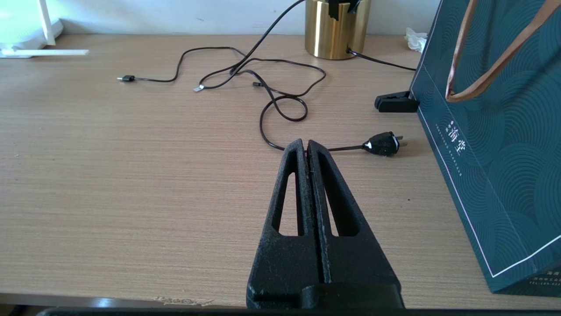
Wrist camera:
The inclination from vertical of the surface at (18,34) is 85 degrees.
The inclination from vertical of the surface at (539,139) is 1 degree.
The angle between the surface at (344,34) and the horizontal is 88 degrees.
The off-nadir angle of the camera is 42 degrees.
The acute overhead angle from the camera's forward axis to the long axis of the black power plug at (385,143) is 79 degrees.
